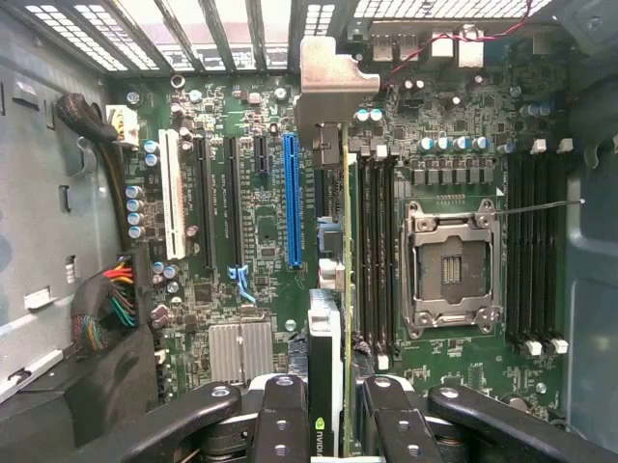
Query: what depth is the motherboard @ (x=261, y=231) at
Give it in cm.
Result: roughly 27.1 centimeters
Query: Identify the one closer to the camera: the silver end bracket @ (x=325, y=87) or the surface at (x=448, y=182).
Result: the silver end bracket @ (x=325, y=87)
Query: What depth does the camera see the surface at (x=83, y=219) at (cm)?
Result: roughly 22.1 centimeters
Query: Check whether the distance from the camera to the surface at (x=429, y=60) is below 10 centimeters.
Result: nope
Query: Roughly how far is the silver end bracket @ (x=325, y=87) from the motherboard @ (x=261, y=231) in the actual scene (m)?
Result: roughly 0.161 meters
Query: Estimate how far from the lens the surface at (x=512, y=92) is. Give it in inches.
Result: roughly 10.8 inches
